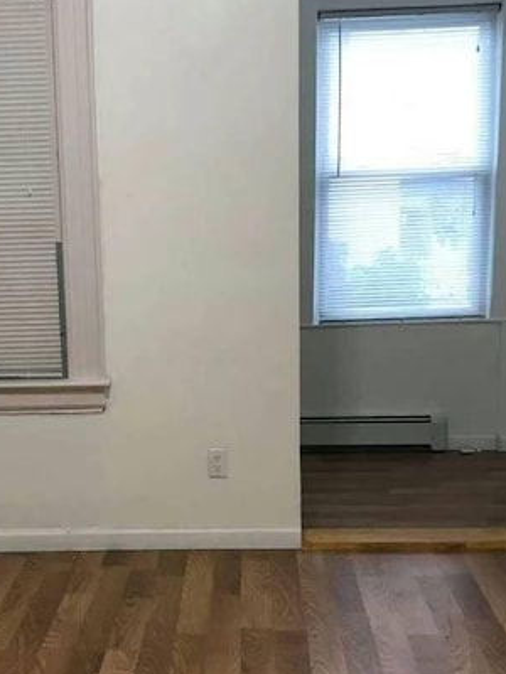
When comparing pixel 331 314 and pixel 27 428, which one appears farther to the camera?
pixel 331 314

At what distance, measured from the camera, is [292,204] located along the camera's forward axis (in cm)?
405

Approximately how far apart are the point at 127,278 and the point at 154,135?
0.54 meters

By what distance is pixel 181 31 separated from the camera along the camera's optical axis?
399cm

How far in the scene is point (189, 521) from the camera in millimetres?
4154

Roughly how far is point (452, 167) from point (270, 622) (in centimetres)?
345

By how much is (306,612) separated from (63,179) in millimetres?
1832

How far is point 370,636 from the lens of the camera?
10.7ft

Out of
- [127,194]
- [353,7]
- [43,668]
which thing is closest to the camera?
[43,668]

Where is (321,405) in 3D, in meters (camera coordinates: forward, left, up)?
(6.22, -0.40, -0.40)

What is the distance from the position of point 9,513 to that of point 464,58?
360 centimetres

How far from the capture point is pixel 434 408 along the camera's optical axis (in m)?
6.23

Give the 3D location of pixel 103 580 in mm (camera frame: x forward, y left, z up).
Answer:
(3787, 546, -892)

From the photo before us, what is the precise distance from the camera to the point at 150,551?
4.12m

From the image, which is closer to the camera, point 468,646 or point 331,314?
point 468,646

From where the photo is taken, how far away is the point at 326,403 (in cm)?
622

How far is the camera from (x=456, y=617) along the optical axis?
3420 mm

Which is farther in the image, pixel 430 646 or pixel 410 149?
pixel 410 149

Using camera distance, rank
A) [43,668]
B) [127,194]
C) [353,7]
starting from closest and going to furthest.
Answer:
1. [43,668]
2. [127,194]
3. [353,7]

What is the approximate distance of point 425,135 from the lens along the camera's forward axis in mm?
6069

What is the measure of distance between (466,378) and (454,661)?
129 inches

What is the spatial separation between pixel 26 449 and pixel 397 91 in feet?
10.2

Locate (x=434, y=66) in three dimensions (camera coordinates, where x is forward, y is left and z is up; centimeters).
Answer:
(604, -99, 147)
